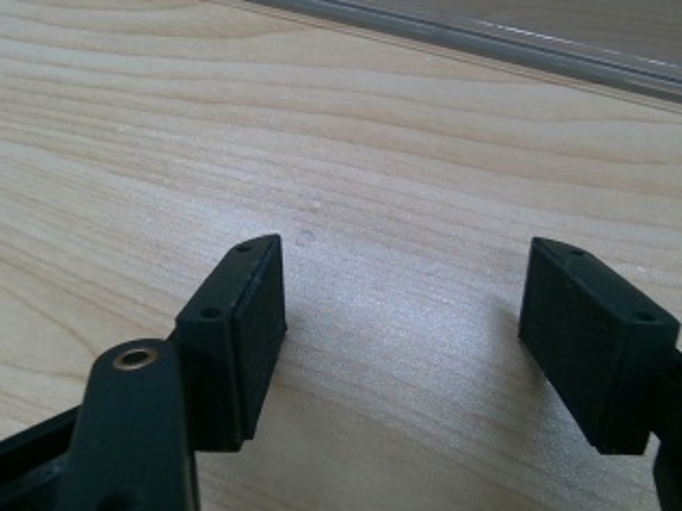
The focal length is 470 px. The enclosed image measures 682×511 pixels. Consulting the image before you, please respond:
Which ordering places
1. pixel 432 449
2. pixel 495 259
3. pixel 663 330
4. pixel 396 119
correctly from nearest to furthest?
1. pixel 663 330
2. pixel 432 449
3. pixel 495 259
4. pixel 396 119

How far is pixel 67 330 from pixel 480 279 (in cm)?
10.1

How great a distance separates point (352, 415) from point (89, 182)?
98 mm

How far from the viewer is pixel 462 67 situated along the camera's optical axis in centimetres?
15.3

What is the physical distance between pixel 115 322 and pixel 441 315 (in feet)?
0.258

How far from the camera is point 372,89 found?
0.149 metres

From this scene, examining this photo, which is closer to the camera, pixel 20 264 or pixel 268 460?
pixel 268 460

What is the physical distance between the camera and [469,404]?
103mm

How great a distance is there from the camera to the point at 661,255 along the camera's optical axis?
0.390 ft

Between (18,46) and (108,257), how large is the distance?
95 mm

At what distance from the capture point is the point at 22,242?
0.417 ft

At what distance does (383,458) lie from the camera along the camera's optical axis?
3.88 inches

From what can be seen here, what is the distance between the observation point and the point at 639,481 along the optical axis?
0.091 m

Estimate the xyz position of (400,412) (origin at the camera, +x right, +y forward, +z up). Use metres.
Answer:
(0.013, 0.103, -0.035)

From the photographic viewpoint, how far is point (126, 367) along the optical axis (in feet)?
0.205

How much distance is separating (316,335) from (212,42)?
0.365ft

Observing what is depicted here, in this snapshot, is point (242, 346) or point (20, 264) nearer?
point (242, 346)

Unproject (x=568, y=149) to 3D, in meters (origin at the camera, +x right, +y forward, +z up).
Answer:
(0.068, 0.136, 0.032)

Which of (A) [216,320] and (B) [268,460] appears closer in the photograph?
(A) [216,320]

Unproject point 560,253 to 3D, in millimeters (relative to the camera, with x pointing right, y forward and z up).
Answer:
(41, 86, 0)

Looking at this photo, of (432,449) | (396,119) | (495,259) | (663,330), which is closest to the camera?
(663,330)

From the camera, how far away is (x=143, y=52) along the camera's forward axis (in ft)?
0.525
